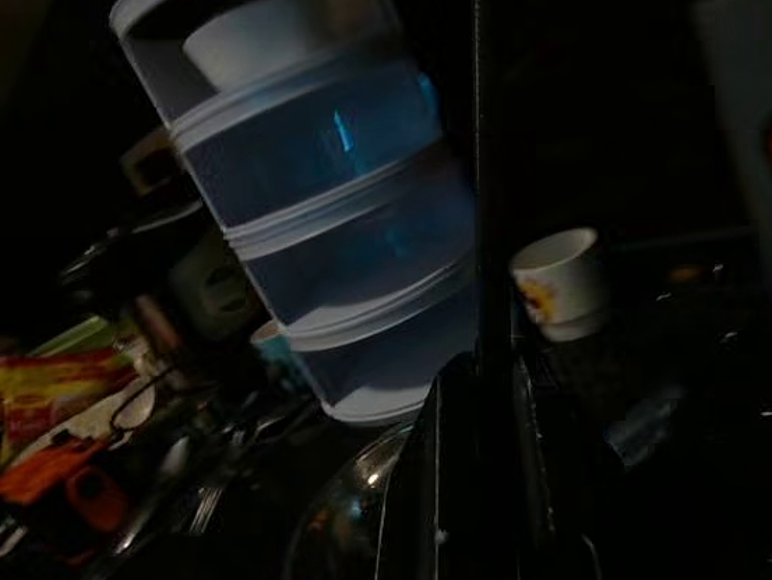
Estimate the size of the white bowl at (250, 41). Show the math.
Physical span: about 13.7 cm
Edge pixels: (195, 65), (325, 11)
Apparent span = sqrt((325 - 195)^2 + (65 - 11)^2) = 141 px
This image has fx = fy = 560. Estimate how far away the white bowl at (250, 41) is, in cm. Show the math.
Depth = focal length * physical span / apparent span = 560 * 13.7 / 141 = 54.4 cm
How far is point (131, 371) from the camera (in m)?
0.956
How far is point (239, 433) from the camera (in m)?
0.700
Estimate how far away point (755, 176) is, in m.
0.325
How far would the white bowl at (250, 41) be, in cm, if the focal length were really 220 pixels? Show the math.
Depth = focal length * physical span / apparent span = 220 * 13.7 / 141 = 21.4 cm
